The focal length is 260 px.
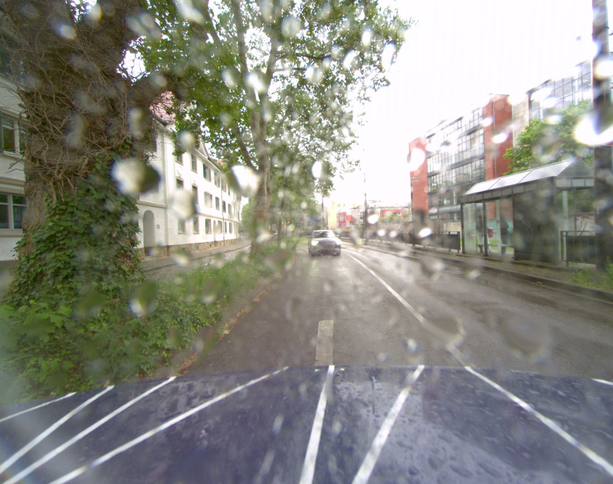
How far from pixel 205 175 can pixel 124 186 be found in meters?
27.8

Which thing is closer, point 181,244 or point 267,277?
point 267,277

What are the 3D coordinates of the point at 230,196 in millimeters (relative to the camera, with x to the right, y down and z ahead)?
(-11702, -7265, 43061)

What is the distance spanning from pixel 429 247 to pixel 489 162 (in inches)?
995

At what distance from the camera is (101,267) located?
336 cm

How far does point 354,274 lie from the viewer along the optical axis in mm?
9762

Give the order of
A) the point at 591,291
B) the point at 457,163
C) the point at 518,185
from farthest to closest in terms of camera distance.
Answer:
1. the point at 457,163
2. the point at 518,185
3. the point at 591,291

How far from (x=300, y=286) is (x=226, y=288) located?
294 centimetres

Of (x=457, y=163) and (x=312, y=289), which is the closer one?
(x=312, y=289)

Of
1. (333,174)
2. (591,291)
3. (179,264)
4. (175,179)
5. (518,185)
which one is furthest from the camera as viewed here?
(175,179)

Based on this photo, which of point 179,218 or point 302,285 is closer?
point 302,285

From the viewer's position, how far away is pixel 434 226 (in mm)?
30738

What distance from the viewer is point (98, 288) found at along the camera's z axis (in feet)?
10.9

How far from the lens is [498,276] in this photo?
25.5 feet

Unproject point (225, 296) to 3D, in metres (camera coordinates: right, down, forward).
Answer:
(-1.55, 1.06, 5.45)

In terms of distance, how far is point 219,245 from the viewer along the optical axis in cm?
3392

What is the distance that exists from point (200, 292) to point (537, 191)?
32.0 feet

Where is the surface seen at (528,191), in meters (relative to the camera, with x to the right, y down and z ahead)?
(7.05, -1.60, 7.67)

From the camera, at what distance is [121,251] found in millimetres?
3679

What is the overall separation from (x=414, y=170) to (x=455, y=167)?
1126cm

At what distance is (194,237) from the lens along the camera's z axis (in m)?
25.8

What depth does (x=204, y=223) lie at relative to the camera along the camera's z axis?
1138 inches

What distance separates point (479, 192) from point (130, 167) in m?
11.7
